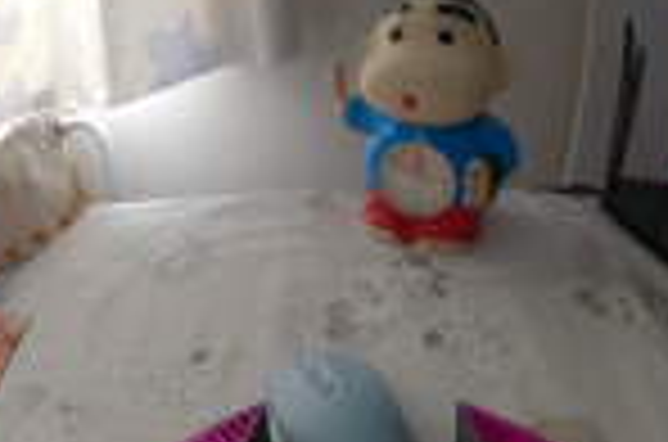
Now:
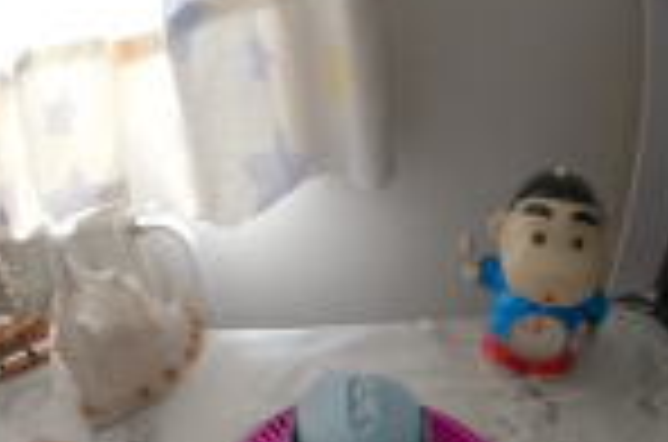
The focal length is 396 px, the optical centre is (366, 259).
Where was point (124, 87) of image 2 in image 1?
out of view
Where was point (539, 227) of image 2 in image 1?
[396, 23]
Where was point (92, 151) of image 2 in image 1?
[33, 59]
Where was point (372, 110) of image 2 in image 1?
out of view
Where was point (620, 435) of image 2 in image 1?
[543, 326]
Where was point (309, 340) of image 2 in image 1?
[176, 207]
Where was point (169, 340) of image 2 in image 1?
[43, 202]
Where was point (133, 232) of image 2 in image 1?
[57, 133]
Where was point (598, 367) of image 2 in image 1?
[516, 247]
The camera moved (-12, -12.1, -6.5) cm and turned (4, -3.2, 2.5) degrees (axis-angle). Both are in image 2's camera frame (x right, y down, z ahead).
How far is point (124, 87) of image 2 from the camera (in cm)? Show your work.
Same point in image 1: out of view, so can't triangulate
Depth ~ 46.1 cm
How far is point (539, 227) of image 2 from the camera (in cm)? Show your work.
Same point in image 1: (396, 23)
Lens distortion: too large to triangulate
Depth ~ 31.6 cm
